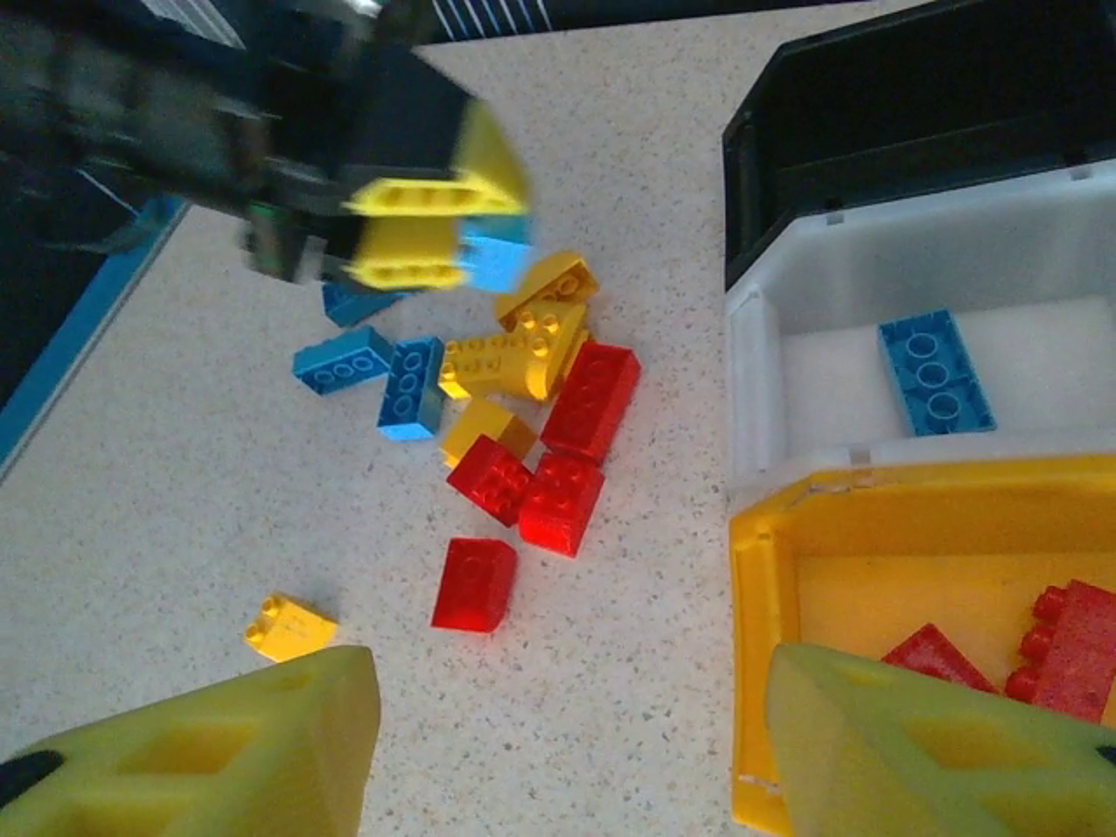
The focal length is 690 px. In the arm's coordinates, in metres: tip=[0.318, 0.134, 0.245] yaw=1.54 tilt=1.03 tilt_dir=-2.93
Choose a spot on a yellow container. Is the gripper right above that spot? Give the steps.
Yellow container: at (768, 576)
Spot straight below the gripper: (776, 770)
Error right in the picture ≈ 0.012 m
Error up in the picture ≈ 0.068 m
Picture right, in the arm's axes = (cos(yaw), sin(yaw)) = (cos(1.54), sin(1.54)) = (0.031, 1.000)
Picture up, in the arm's axes = (-sin(yaw), cos(yaw)) = (-1.000, 0.031)
Move = error right × picture right + error up × picture up = 0.012 × (0.031, 1.000) + 0.068 × (-1.000, 0.031) = (-0.068, 0.014) m
New position = tip + move = (0.318, 0.134) + (-0.068, 0.014) = (0.250, 0.148) m
Distance to move = √((-0.068)² + 0.014²) = 0.069 m
Lined up (within 0.02 m)? 0.069 ≥ 0.02, so no
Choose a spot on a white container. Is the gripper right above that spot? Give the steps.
White container: at (768, 375)
Spot straight below the gripper: (776, 770)
Error right in the picture ≈ 0.026 m
Error up in the picture ≈ 0.161 m
Picture right, in the arm's axes = (cos(yaw), sin(yaw)) = (cos(1.54), sin(1.54)) = (0.031, 1.000)
Picture up, in the arm's axes = (-sin(yaw), cos(yaw)) = (-1.000, 0.031)
Move = error right × picture right + error up × picture up = 0.026 × (0.031, 1.000) + 0.161 × (-1.000, 0.031) = (-0.160, 0.031) m
New position = tip + move = (0.318, 0.134) + (-0.160, 0.031) = (0.158, 0.165) m
Distance to move = √((-0.160)² + 0.031²) = 0.163 m
Lined up (within 0.02 m)? 0.163 ≥ 0.02, so no
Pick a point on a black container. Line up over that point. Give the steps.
Black container: at (907, 122)
Spot straight below the gripper: (776, 770)
Error right in the picture ≈ 0.123 m
Error up in the picture ≈ 0.318 m
Picture right, in the arm's axes = (cos(yaw), sin(yaw)) = (cos(1.54), sin(1.54)) = (0.031, 1.000)
Picture up, in the arm's axes = (-sin(yaw), cos(yaw)) = (-1.000, 0.031)
Move = error right × picture right + error up × picture up = 0.123 × (0.031, 1.000) + 0.318 × (-1.000, 0.031) = (-0.314, 0.133) m
New position = tip + move = (0.318, 0.134) + (-0.314, 0.133) = (0.004, 0.267) m
Distance to move = √((-0.314)² + 0.133²) = 0.341 m
Lined up before moving (within 0.02 m)? 0.341 ≥ 0.02, so no
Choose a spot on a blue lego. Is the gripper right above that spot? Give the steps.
Blue lego: at (497, 262)
Spot straight below the gripper: (776, 770)
Error right in the picture ≈ -0.063 m
Error up in the picture ≈ 0.174 m
Picture right, in the arm's axes = (cos(yaw), sin(yaw)) = (cos(1.54), sin(1.54)) = (0.031, 1.000)
Picture up, in the arm's axes = (-sin(yaw), cos(yaw)) = (-1.000, 0.031)
Move = error right × picture right + error up × picture up = -0.063 × (0.031, 1.000) + 0.174 × (-1.000, 0.031) = (-0.176, -0.058) m
New position = tip + move = (0.318, 0.134) + (-0.176, -0.058) = (0.142, 0.076) m
Distance to move = √((-0.176)² + (-0.058)²) = 0.185 m
Lined up (within 0.02 m)? 0.185 ≥ 0.02, so no
